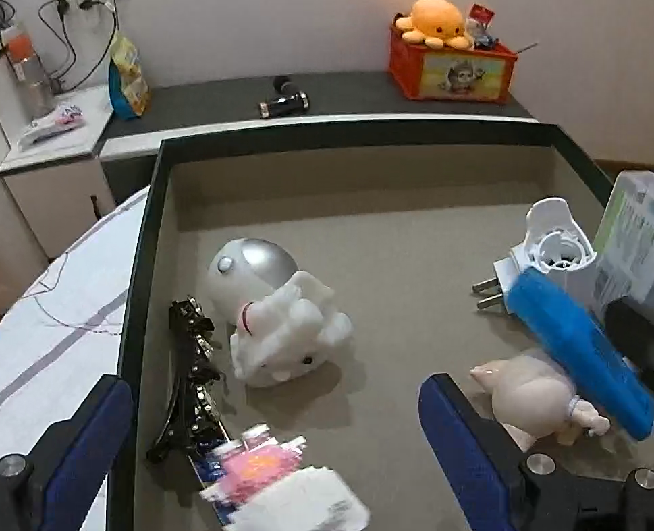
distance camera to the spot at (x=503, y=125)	26cm
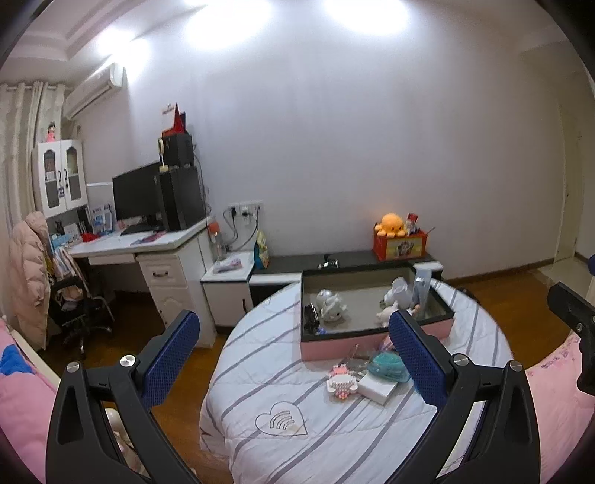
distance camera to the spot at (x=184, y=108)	128cm
